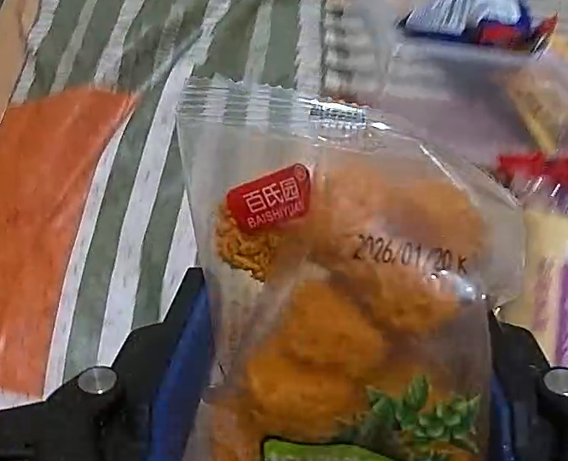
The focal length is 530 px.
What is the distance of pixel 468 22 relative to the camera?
277 millimetres

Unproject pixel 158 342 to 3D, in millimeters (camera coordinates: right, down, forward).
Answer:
(-23, 21, 93)

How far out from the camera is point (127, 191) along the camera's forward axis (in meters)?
0.233

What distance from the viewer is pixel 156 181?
0.240 metres

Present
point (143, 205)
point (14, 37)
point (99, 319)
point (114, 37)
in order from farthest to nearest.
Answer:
point (14, 37) → point (114, 37) → point (143, 205) → point (99, 319)

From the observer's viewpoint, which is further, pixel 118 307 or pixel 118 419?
pixel 118 307

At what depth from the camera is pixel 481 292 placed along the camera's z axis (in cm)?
9.4

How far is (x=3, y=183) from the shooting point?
262 mm

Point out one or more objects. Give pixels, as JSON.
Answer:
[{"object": "clear plastic bin", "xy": [512, 41]}]

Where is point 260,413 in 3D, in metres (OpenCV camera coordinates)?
(-0.005, 0.033, 0.091)

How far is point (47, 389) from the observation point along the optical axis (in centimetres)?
18.0

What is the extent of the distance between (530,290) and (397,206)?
0.086m

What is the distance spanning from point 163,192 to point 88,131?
6.4cm

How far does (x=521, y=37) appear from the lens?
0.270 metres

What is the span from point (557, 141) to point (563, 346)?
6.04 inches

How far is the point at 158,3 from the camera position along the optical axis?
296 millimetres

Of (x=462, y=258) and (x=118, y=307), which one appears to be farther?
(x=118, y=307)

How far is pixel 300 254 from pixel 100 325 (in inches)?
5.23
